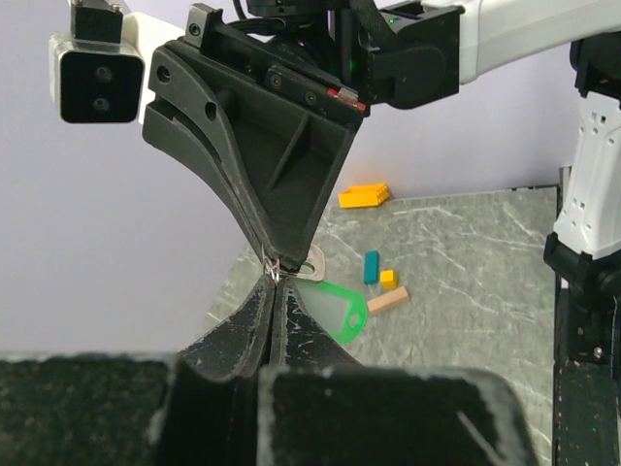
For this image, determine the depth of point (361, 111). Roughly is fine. 8 inches
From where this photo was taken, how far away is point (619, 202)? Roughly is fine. 18 inches
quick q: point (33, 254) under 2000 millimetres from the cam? yes
